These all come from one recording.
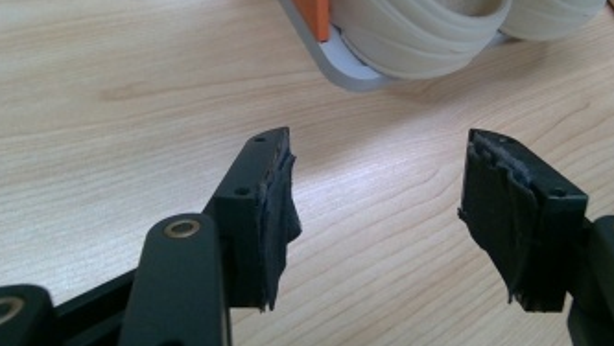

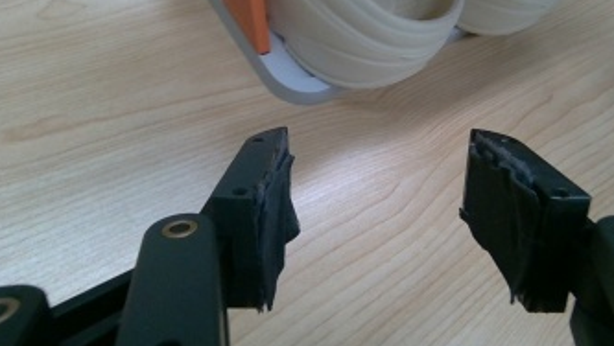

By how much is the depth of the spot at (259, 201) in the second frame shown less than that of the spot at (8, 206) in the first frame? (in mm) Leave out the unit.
87
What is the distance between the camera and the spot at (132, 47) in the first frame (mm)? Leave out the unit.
204
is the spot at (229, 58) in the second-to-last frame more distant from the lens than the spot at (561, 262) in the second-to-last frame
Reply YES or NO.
YES
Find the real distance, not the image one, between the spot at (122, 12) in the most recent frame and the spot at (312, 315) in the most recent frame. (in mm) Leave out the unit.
174
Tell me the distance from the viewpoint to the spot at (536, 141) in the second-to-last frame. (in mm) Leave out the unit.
253
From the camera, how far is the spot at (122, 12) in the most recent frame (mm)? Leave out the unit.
205
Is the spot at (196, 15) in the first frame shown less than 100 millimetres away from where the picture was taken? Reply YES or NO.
NO
